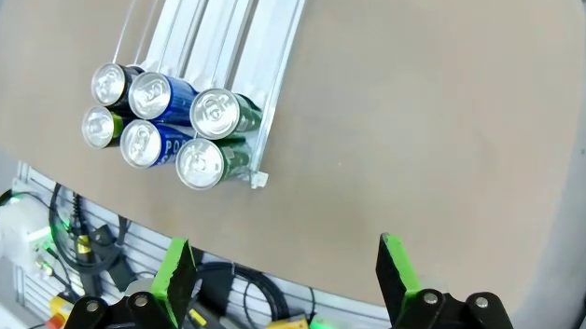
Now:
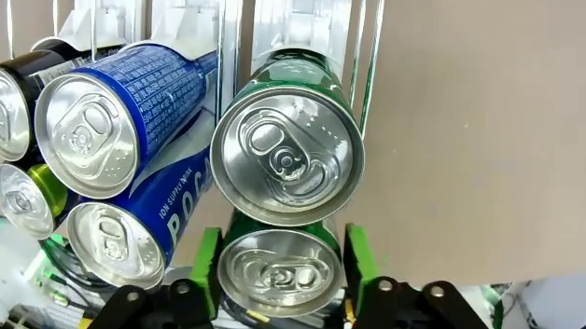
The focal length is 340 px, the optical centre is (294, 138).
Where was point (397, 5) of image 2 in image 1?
[303, 91]
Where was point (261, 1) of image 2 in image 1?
[236, 80]
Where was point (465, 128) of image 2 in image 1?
[338, 166]
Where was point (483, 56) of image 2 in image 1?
[352, 124]
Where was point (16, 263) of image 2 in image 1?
[27, 224]
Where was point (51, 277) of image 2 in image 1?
[47, 249]
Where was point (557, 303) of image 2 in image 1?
out of view
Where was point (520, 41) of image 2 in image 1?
[379, 118]
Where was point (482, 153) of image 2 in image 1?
[351, 186]
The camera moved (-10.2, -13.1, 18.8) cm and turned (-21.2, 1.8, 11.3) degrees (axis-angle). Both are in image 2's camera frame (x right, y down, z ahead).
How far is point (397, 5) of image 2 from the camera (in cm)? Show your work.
Same point in image 1: (303, 91)
Lens distortion: too large to triangulate
Depth ≈ 21.8 cm
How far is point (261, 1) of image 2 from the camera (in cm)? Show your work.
Same point in image 1: (236, 80)
Lens distortion: too large to triangulate
Depth ≈ 21.6 cm
